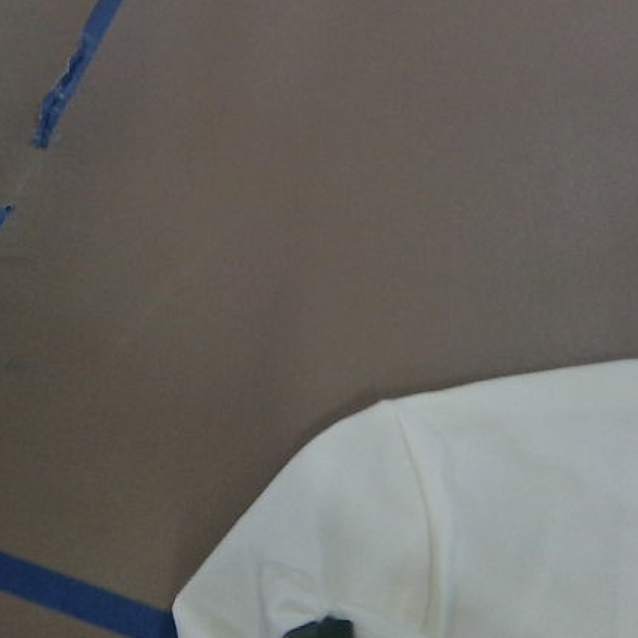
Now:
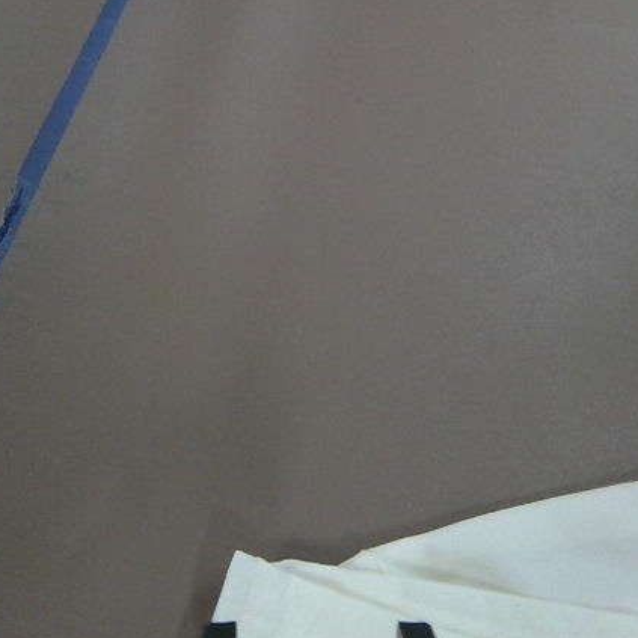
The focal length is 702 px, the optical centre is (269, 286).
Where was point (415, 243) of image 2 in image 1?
[449, 114]
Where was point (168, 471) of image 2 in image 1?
[210, 291]
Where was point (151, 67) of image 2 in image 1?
out of view
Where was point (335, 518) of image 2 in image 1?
[359, 341]
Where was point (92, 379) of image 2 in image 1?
[146, 210]
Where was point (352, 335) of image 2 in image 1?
[384, 190]
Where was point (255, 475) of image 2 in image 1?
[289, 301]
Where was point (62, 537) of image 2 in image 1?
[115, 338]
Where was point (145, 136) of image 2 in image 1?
[201, 3]
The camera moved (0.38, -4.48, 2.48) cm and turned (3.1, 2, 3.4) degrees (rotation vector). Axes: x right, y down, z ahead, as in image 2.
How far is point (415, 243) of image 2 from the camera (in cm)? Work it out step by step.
In image 1: (449, 114)
Lens distortion: small
Without the rotation = (449, 114) rotated by (-3.1, -2, -3.4) degrees = (412, 146)
Parallax in y = 146 - 243 = -97 px
Pixels from centre = 146 - 286 = -140 px
Depth = (focal length · move down - pixels from centre · move ahead) / parallax = (702 · (-4.48) - (-140) · 2.48) / (-97) = (-3144.96 - (-347.2)) / (-97) = -2797.76 / (-97) = 28.8 cm
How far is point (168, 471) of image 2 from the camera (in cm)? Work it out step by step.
In image 1: (210, 291)
Lens distortion: small
Without the rotation = (210, 291) rotated by (-3.1, -2, -3.4) degrees = (187, 333)
Parallax in y = 333 - 471 = -138 px
Pixels from centre = 333 - 286 = 47 px
Depth = (focal length · move down - pixels from centre · move ahead) / parallax = (702 · (-4.48) - 47 · 2.48) / (-138) = (-3144.96 - 116.56) / (-138) = -3261.52 / (-138) = 23.6 cm
